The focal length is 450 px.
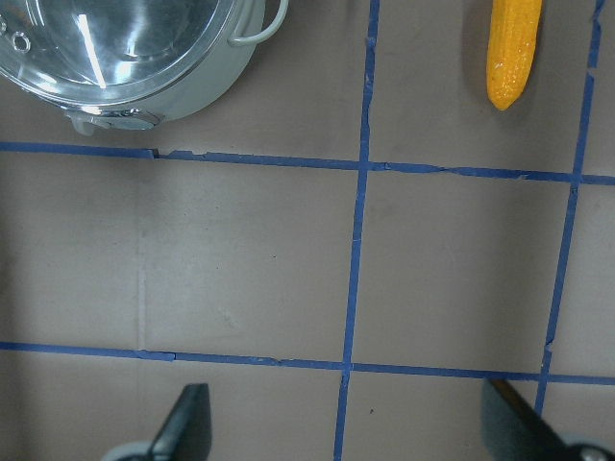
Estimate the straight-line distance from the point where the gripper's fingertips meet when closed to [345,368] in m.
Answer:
0.389

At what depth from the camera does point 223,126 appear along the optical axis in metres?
0.487

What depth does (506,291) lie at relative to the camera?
51.5 centimetres

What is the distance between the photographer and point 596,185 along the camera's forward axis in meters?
0.493

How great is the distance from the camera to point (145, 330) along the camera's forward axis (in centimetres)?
52.9

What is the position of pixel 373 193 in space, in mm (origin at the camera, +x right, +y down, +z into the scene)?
(71, -41, 497)

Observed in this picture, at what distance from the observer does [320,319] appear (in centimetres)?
52.3

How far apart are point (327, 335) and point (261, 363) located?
0.086 m

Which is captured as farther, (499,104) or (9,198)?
(9,198)

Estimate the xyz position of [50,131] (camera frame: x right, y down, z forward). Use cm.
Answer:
(-28.6, -11.0, 49.1)

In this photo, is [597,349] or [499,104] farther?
[597,349]

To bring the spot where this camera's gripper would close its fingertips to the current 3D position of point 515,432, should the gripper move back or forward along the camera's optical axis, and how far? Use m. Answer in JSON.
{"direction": "back", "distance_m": 0.040}

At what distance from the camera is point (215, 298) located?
521mm

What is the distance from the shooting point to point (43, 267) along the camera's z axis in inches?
20.38

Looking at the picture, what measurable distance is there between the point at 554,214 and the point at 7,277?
0.632m

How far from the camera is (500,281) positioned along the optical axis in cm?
51.3

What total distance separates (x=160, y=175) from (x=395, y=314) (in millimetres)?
310

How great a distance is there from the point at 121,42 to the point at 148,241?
0.211 m

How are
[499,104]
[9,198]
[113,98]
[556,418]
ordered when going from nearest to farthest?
[113,98] → [499,104] → [9,198] → [556,418]

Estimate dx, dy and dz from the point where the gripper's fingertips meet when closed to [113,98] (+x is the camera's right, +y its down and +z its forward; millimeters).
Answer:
(-168, -163, 197)

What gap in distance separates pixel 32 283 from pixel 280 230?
298mm

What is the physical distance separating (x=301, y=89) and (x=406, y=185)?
0.510 feet

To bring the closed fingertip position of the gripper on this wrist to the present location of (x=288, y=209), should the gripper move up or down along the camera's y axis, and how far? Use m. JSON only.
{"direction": "up", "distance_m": 0.081}

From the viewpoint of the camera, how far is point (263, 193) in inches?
19.64

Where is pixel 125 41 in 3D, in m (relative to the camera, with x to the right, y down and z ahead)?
(-0.171, -0.176, 0.415)

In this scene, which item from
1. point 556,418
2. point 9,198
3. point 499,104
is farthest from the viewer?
point 556,418
